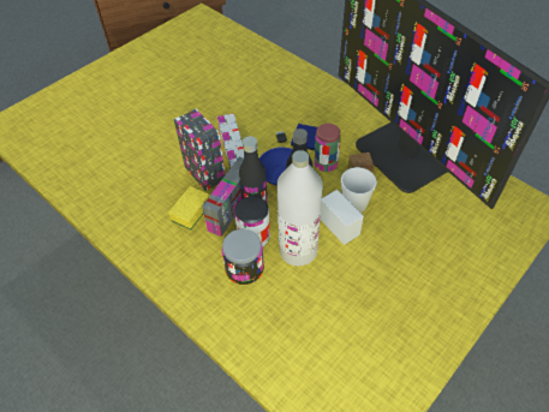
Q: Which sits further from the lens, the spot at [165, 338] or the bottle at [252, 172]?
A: the spot at [165, 338]
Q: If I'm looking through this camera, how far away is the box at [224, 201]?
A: approximately 116.7 cm
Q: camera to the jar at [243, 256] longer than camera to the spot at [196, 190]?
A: no
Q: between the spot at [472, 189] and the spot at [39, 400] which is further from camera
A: the spot at [39, 400]
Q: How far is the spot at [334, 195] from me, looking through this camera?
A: approximately 119.8 cm
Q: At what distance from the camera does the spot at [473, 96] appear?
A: approximately 105.0 cm
